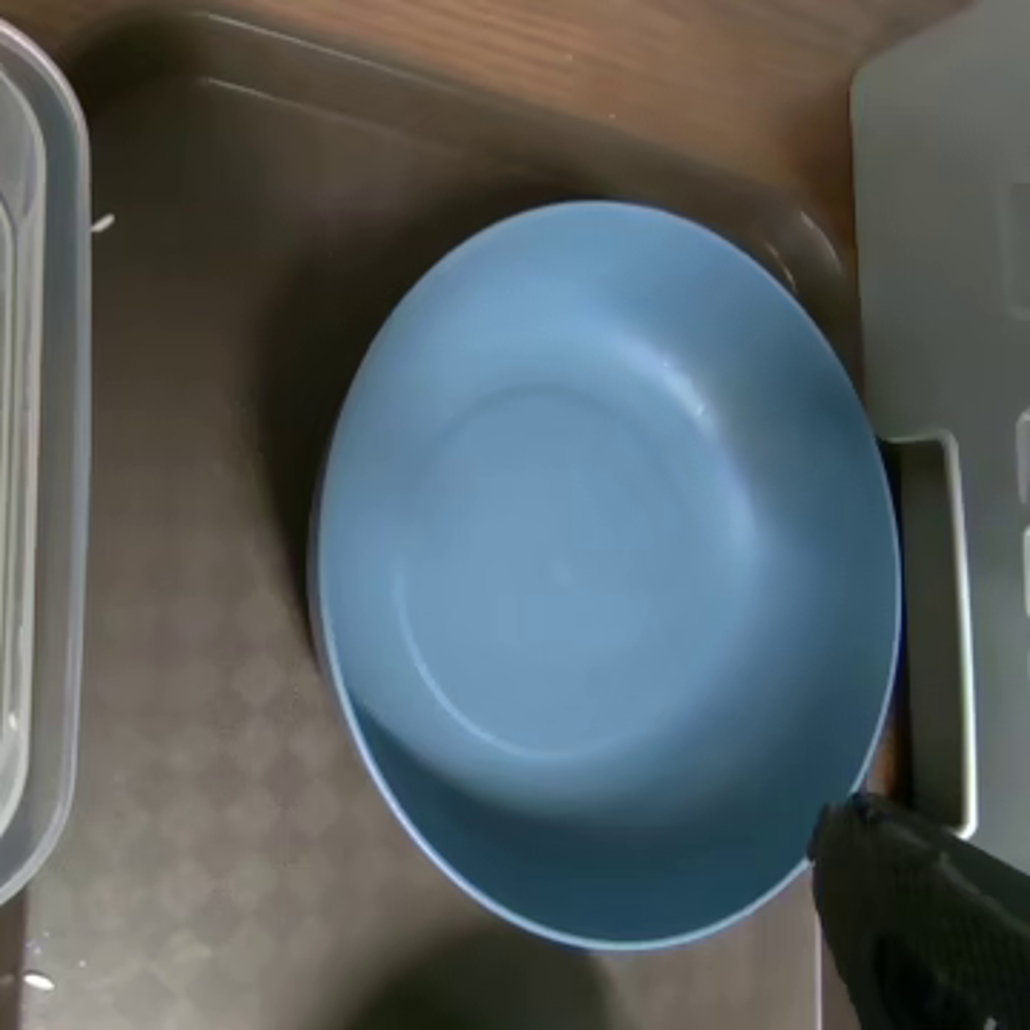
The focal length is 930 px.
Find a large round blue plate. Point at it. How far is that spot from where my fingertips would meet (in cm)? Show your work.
Where the fingertips would meet: at (388, 845), depth ~ 9.5 cm
Large round blue plate: at (619, 573), depth ~ 30.4 cm
Ahead = object depth - fingertip depth = 30.4 - 9.5 = 20.9 cm
Right of the fingertips ~ 7.3 cm
Down from the fingertips ~ -1.5 cm
Straight-line distance = sqrt(ahead**2 + right**2 + down**2) = sqrt(20.9**2 + 7.3**2 + (-1.5)**2) = 22.2 cm
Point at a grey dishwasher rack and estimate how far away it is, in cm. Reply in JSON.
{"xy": [962, 573], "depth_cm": 33.9}
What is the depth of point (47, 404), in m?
0.136
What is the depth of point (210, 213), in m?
0.256
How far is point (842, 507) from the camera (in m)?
0.292
